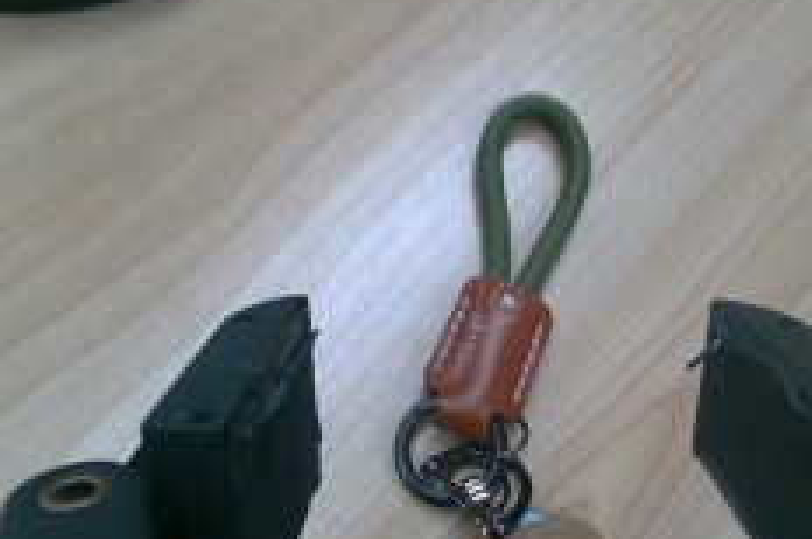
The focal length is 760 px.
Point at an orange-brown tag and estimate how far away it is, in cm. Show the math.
Location: (495, 337)
Endpoints: (459, 433), (513, 289)
Span in pixels = √((513 − 459)² + (433 − 289)²) = 154 px
Actual span ≈ 3.9 cm
Depth = focal length × actual span / span in pixels = 760 × 3.9 / 154 = 19.2 cm
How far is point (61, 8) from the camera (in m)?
0.210
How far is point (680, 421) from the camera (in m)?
0.201
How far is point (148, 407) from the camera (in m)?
0.181
